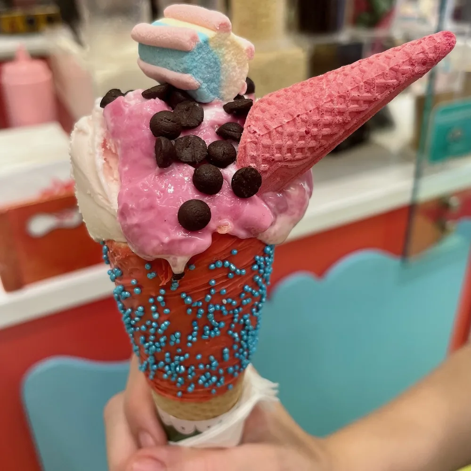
Query: teleop here, will the pastel rainbow marshmallow seen at (195, 52) fit between the pads at 1 cm open?
Result: no
Query: teleop here, will the chocolate cookie chip seen at (194, 215) fit between the pads at 3 cm open?
Result: yes
Query: What would a ruler say the pink waffle cone topper is, lengthwise? Tell me briefly.
Result: close to 9.8 cm
Query: I'm curious how long the pastel rainbow marshmallow seen at (195, 52) is. Tell me briefly.
Result: About 5.0 cm, I think.
